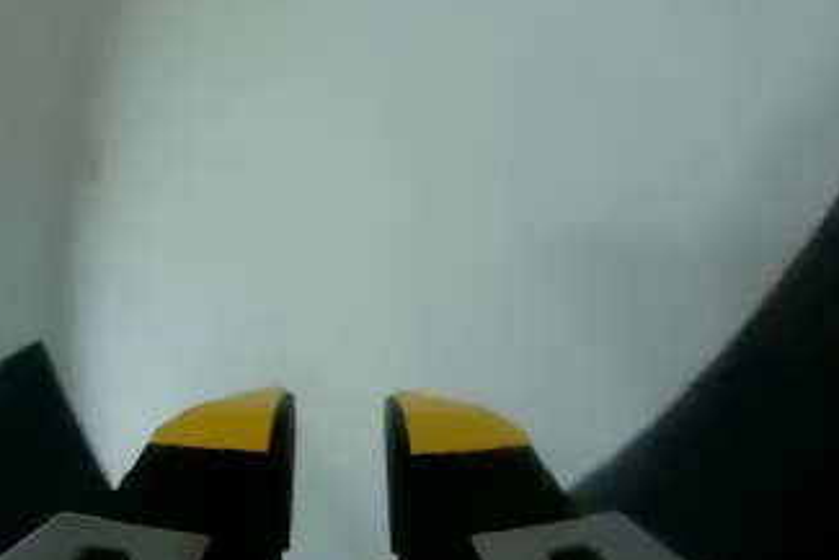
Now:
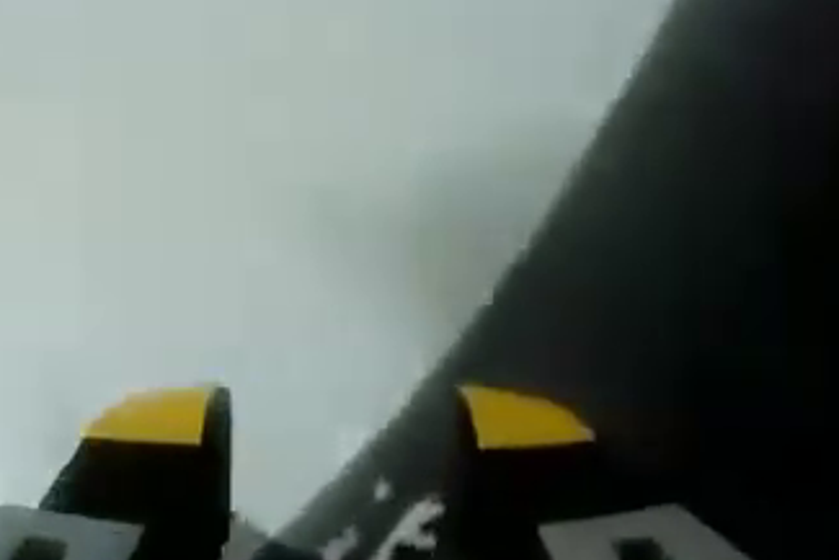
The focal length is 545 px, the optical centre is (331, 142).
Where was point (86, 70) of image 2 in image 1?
[335, 81]
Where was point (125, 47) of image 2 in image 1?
[374, 60]
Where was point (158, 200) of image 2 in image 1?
[403, 210]
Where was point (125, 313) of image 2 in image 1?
[357, 317]
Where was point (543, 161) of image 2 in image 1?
[782, 192]
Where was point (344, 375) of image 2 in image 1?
[564, 399]
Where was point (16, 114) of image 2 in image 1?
[263, 120]
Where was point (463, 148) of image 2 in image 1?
[706, 175]
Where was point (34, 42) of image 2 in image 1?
[282, 52]
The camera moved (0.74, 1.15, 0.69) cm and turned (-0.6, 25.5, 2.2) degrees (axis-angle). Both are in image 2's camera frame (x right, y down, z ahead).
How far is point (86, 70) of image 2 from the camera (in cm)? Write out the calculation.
Match in image 1: (335, 81)
Lens distortion: too large to triangulate
Estimated depth ≈ 79.7 cm
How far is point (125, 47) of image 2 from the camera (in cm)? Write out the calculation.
Match in image 1: (374, 60)
Lens distortion: too large to triangulate
Estimated depth ≈ 76.3 cm
